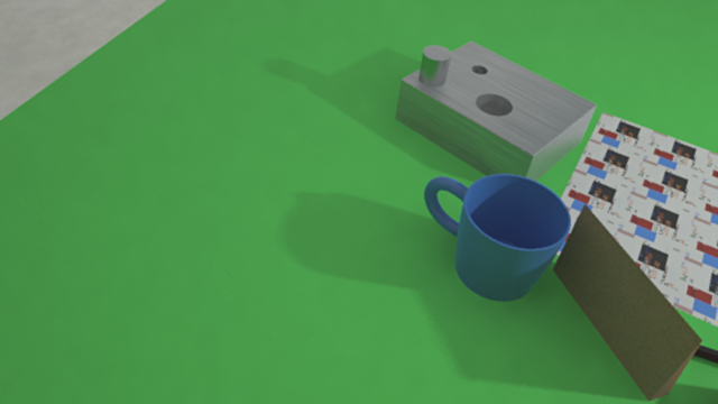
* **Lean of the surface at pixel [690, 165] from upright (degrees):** 90 deg
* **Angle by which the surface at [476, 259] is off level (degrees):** 85 deg
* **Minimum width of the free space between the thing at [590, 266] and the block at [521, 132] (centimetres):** 8 cm
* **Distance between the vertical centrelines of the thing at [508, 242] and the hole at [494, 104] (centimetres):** 14 cm
